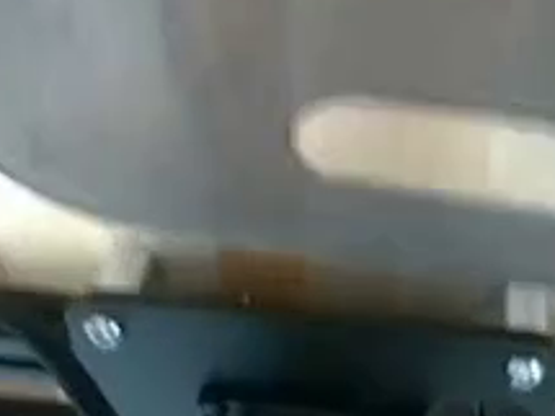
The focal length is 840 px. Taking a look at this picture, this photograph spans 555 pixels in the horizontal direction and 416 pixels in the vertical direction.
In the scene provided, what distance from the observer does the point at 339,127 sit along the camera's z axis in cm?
19.3

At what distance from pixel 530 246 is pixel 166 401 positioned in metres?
0.103

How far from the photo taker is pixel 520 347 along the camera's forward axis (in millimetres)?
197

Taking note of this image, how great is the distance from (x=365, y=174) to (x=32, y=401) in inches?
5.52

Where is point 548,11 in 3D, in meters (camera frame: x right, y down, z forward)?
(0.054, -0.039, 0.165)

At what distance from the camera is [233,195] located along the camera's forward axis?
8.36 inches

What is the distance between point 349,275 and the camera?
22.1cm

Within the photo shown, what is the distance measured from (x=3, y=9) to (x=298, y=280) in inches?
3.71

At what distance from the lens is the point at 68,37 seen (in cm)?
19.4

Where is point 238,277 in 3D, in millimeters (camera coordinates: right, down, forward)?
(-10, 19, 230)

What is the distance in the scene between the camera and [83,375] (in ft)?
0.731

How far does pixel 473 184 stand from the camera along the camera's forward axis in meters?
0.195

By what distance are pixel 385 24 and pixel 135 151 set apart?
7.0 centimetres

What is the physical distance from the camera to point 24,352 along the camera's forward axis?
0.253 m

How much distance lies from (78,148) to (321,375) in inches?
3.20

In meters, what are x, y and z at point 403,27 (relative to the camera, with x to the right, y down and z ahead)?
(0.027, -0.037, 0.174)

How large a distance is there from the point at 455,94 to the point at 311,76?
0.032 metres

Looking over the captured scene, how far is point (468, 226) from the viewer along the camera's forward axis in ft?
0.665
